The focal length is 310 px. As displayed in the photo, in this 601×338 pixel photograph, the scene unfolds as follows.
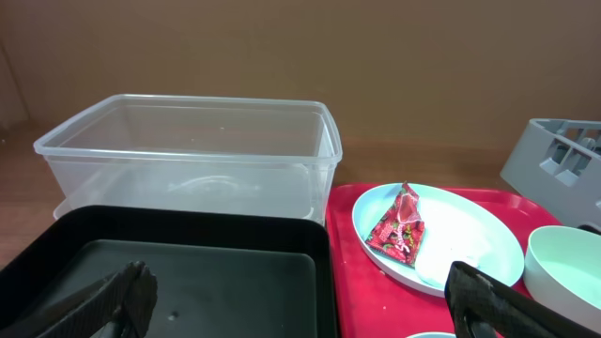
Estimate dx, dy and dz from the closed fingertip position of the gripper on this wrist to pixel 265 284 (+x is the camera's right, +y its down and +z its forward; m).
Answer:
(-0.033, 0.076, 0.194)

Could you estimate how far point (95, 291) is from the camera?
0.071 metres

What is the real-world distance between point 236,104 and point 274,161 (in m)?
0.167

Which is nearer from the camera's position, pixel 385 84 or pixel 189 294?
pixel 189 294

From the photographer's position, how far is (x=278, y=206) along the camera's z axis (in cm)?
35.2

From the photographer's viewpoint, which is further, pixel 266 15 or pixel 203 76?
pixel 203 76

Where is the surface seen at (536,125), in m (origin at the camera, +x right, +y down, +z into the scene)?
(0.352, -0.067, 0.452)

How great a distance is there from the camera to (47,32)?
52.2cm

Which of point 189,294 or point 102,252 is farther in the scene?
point 102,252

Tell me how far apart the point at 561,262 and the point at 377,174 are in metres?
0.248

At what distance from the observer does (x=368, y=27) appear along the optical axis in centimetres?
52.9

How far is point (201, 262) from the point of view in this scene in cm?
30.8

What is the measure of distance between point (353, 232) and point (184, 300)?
0.639 ft

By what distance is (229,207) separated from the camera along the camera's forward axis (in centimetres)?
35.4

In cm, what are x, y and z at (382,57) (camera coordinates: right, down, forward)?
(14.8, -20.4, 55.3)

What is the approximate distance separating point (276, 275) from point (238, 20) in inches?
16.91

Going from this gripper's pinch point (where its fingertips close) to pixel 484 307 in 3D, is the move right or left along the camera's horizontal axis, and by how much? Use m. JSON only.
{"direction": "right", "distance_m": 0.046}

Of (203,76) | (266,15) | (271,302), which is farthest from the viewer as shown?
(203,76)

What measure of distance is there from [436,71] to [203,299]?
54.2 cm

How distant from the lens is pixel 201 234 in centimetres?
32.0

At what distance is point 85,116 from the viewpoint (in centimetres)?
39.0

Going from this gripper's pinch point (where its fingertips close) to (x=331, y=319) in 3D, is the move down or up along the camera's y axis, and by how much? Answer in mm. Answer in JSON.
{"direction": "down", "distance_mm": 82}

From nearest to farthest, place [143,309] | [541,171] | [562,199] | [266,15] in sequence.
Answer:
[143,309] < [562,199] < [541,171] < [266,15]

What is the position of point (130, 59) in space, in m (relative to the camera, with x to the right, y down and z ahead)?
(-0.309, -0.199, 0.545)

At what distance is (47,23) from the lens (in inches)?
20.29

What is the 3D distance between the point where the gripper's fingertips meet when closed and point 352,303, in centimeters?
21.0

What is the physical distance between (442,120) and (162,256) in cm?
55.8
